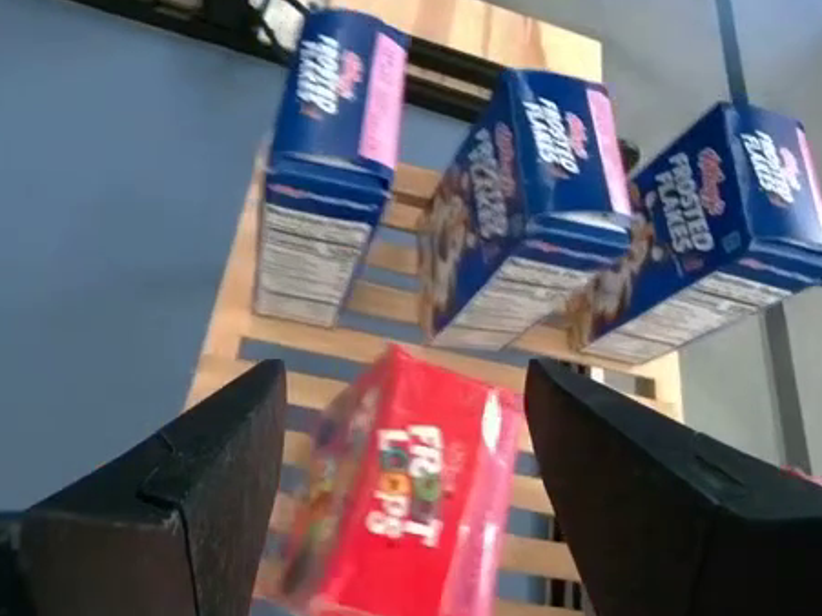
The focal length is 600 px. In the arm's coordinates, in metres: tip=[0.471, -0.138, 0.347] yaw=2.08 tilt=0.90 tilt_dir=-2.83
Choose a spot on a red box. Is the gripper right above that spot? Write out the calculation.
Red box: pixel (396, 485)
Spot straight below the gripper: (358, 458)
Error right in the image: about 0.009 m
Error up in the image: about -0.007 m
Image right, in the arm's axes = (cos(yaw), sin(yaw)) = (cos(2.08), sin(2.08)) = (-0.487, 0.873)
Image up, in the arm's axes = (-sin(yaw), cos(yaw)) = (-0.873, -0.487)
Move = error right * image right + error up * image up = 0.009 * (-0.487, 0.873) + (-0.007) * (-0.873, -0.487) = (0.002, 0.011) m
New position = tip + move = (0.471, -0.138) + (0.002, 0.011) = (0.473, -0.127) m
Distance to move = sqrt(0.002^2 + 0.011^2) = 0.011 m
Lined up (within 0.02 m)? 0.011 < 0.02, so yes
